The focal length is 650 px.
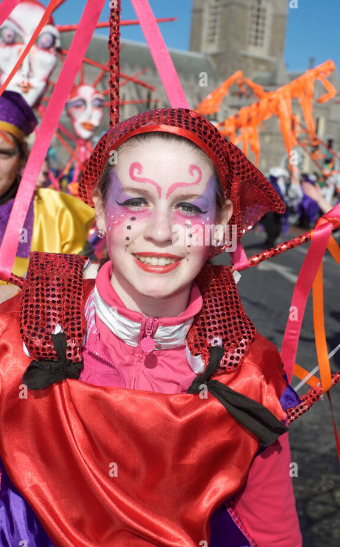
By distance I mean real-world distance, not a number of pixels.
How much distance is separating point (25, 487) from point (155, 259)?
537 mm

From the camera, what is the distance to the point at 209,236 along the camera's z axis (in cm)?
138

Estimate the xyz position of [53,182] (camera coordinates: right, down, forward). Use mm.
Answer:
(-1248, -972, 7039)

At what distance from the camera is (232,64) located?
64.3 metres

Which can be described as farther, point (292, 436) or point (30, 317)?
point (292, 436)

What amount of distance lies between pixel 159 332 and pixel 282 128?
627 centimetres

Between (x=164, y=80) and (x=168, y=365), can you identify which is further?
(x=164, y=80)

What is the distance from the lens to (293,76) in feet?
201

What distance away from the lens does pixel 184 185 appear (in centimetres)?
133

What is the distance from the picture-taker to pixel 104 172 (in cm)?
144

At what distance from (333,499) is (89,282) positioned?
2674 millimetres

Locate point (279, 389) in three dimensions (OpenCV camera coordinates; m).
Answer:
(0.24, 0.26, 1.44)

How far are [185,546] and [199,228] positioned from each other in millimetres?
653

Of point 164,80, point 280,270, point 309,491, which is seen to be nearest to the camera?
point 164,80

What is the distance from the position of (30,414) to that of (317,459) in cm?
311

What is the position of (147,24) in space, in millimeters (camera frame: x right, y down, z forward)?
(-57, -635, 1655)

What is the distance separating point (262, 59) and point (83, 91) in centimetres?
6271

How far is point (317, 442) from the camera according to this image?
4353 millimetres

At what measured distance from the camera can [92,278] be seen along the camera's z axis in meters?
1.63

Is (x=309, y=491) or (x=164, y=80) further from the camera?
(x=309, y=491)

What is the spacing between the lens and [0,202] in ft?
8.15

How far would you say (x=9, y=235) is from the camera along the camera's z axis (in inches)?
66.4

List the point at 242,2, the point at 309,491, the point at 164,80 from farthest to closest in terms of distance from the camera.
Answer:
the point at 242,2 > the point at 309,491 > the point at 164,80
